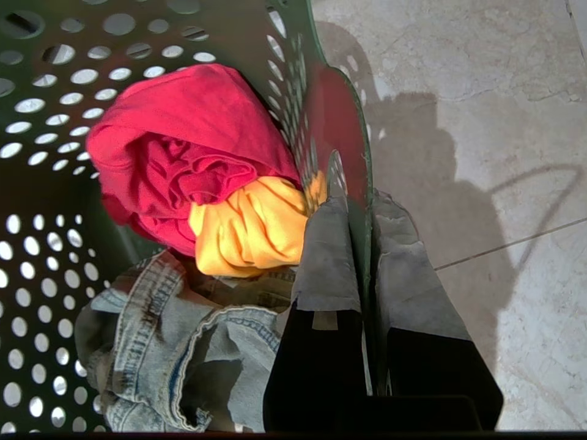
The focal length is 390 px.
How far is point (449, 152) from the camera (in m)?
0.522
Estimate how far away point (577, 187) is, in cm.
50.9
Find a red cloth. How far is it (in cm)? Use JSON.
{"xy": [197, 161], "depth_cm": 27.4}
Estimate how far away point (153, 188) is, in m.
0.279
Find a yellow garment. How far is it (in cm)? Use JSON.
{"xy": [262, 220], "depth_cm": 28.2}
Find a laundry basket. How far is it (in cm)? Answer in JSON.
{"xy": [36, 60], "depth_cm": 19.7}
